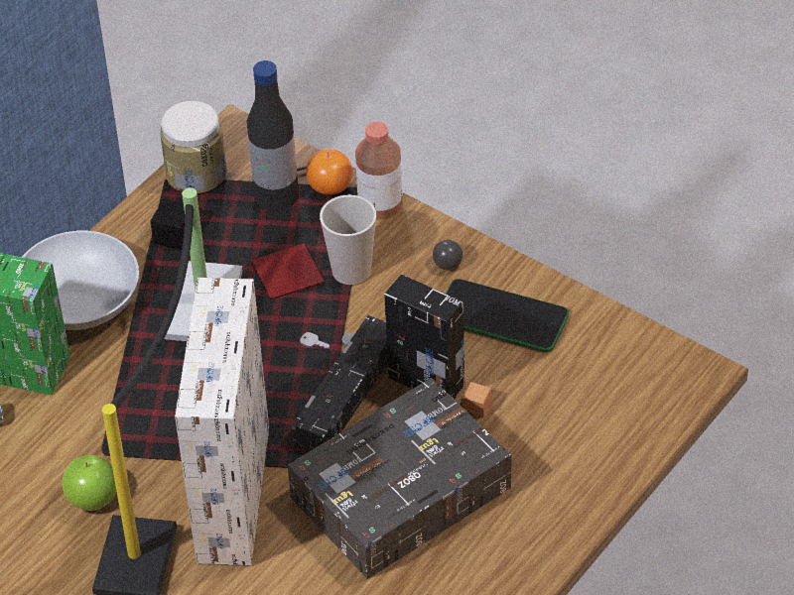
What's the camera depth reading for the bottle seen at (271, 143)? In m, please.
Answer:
3.41
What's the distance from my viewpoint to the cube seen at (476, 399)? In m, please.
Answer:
3.24
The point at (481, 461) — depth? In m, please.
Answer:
3.13
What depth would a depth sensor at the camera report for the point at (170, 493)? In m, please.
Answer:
3.19
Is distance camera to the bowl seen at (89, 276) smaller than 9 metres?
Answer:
yep
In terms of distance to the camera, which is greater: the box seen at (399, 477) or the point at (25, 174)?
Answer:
point at (25, 174)
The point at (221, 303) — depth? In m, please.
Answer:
3.02
